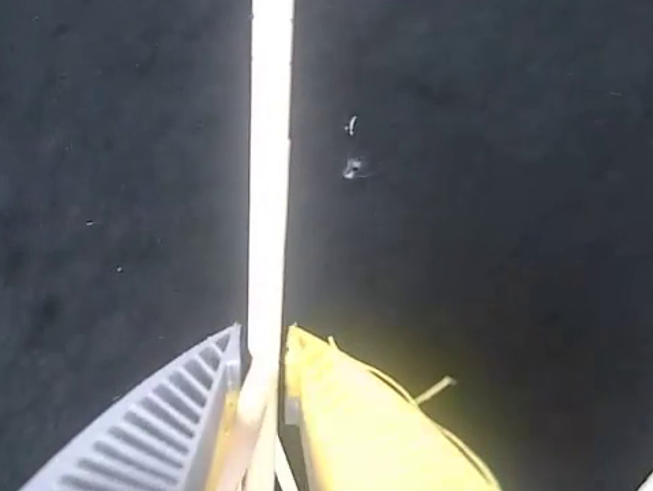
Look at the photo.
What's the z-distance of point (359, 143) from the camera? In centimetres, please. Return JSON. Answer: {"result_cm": 22.4}
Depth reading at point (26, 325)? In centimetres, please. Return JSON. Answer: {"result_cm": 21.0}
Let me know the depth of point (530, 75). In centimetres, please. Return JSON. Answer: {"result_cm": 23.4}
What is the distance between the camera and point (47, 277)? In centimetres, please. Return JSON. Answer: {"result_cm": 21.0}
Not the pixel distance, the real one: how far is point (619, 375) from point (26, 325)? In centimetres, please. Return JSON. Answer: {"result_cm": 22.4}
